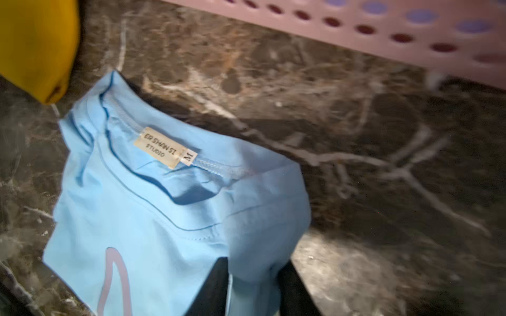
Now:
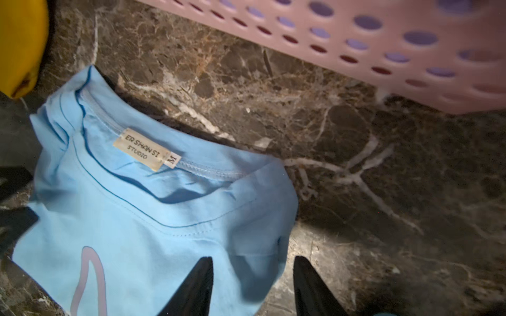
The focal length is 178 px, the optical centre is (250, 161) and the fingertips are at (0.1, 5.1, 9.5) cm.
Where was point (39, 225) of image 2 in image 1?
[66, 226]
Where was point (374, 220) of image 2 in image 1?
[426, 220]
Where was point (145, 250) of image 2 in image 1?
[164, 252]
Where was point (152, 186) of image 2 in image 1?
[169, 185]
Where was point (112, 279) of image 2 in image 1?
[135, 280]
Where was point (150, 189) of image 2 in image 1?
[167, 188]
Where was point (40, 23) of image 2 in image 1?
[72, 31]
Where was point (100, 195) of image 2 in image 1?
[123, 195]
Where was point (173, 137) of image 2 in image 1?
[190, 134]
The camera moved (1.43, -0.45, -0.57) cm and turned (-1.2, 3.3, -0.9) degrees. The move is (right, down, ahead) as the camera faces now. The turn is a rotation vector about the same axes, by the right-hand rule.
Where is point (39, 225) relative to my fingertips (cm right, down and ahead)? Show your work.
Same point in image 1: (66, 226)
Lens distortion: small
Corrected for the turn = (66, 226) rotated by (1.2, -3.3, 0.9) degrees = (44, 223)
Parallax in x = 44 - 39 = 5 px, too small to triangulate
Depth by eye: about 17.5 cm
Right of the camera: about -20.8 cm
Down from the camera: about 5.8 cm
Offset = (right, down, depth) - fingertips = (-20.8, 5.8, 17.5) - (0.1, 5.1, 9.5) = (-20.9, 0.7, 8.0) cm
Between the fingers? no
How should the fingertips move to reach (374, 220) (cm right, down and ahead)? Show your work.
Same point in image 1: (426, 220)
Lens distortion: small
Corrected for the turn = (426, 220) rotated by (1.2, -3.3, 0.9) degrees = (405, 215)
Parallax in x = 405 - 374 = 31 px
Pixels from centre = 405 - 250 = 155 px
Depth = (focal length * move right - pixels from centre * move ahead) / parallax = (178 * 1.43 - 155 * (-0.57)) / 31 = (254.54 - (-88.35)) / 31 = 342.89 / 31 = 11.1 cm
Right of the camera: about 7.8 cm
Down from the camera: about 3.4 cm
Offset = (right, down, depth) - fingertips = (7.8, 3.4, 11.1) - (0.1, 5.1, 9.5) = (7.7, -1.7, 1.6) cm
Between the fingers? no
